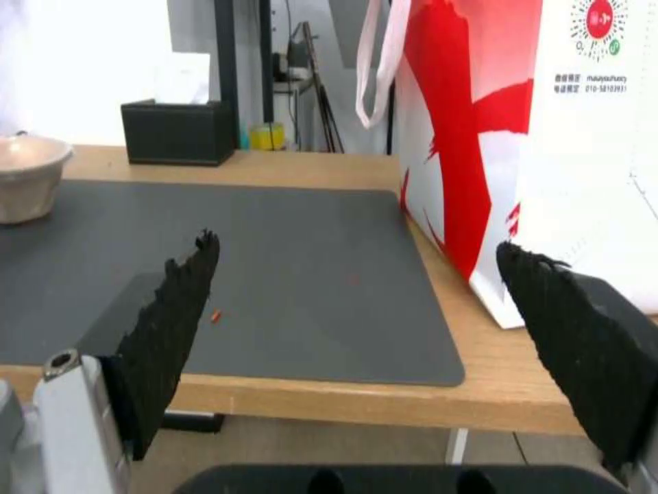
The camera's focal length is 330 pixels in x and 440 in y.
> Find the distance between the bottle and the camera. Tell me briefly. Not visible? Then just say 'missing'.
missing
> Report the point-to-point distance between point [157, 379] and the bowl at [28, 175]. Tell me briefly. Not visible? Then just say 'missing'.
It's about 19.8 inches.
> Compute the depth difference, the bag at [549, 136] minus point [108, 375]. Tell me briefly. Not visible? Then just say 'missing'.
The bag at [549, 136] is 7.3 inches farther back.
